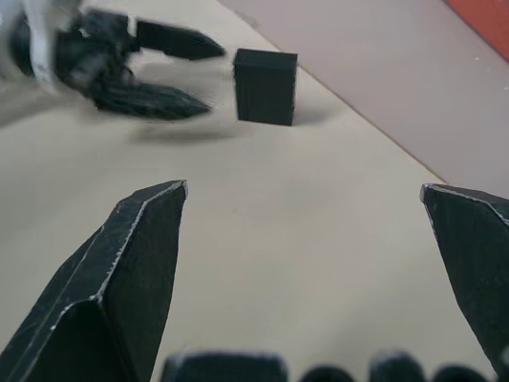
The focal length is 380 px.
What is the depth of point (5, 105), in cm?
29.0
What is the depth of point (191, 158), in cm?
26.1
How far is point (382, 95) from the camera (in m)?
0.32
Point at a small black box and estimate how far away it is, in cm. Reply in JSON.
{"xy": [265, 74], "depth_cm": 25.6}
